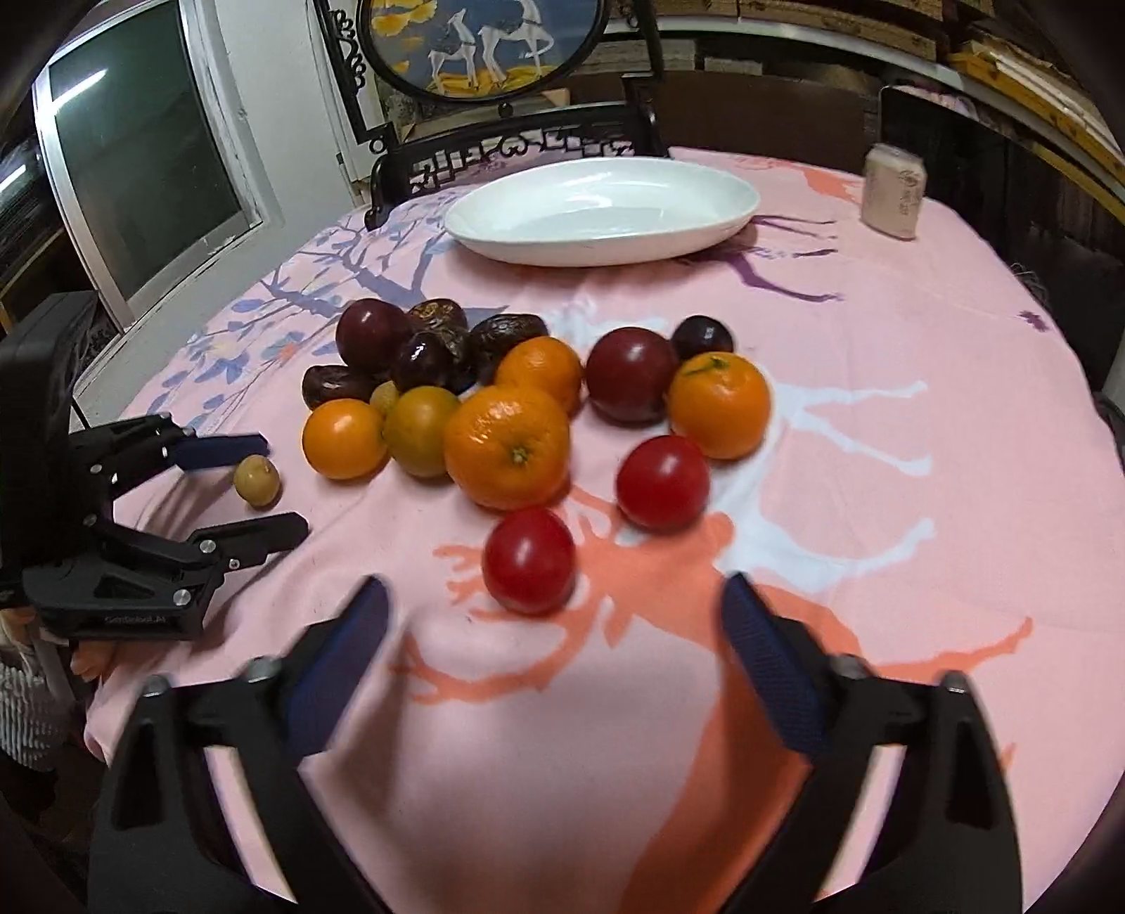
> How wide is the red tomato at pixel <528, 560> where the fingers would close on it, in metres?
0.029 m, roughly.
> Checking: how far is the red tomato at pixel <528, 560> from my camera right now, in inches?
Its depth is about 4.8 in.
